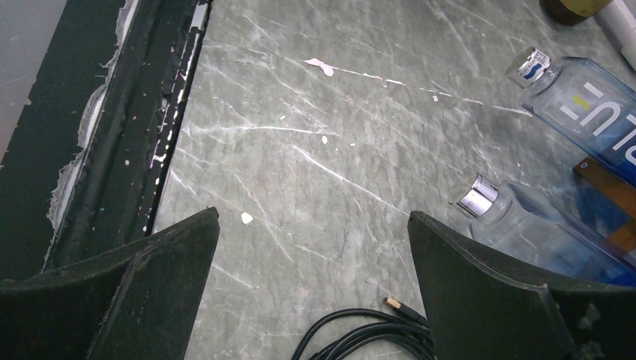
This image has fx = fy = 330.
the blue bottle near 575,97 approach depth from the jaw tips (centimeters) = 16
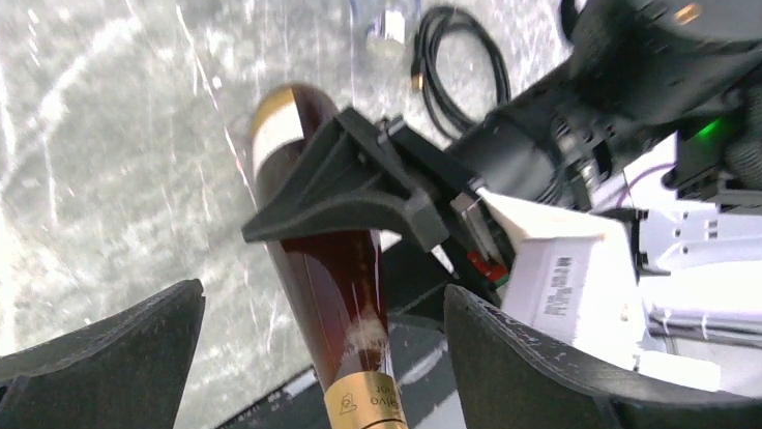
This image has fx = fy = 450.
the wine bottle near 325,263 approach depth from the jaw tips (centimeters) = 4
